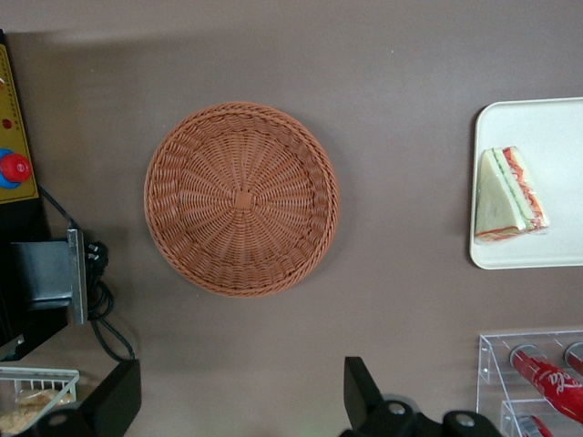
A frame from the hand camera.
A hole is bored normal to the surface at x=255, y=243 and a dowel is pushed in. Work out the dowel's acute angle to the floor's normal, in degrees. 1°
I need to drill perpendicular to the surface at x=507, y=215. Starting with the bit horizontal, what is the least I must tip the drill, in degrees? 5°
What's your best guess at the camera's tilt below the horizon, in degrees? 80°
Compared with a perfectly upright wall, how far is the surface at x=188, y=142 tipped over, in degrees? 43°
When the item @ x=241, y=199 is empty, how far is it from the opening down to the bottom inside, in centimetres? 4.1 cm
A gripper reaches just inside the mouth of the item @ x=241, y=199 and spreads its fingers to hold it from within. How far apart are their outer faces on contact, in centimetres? 27.5 cm
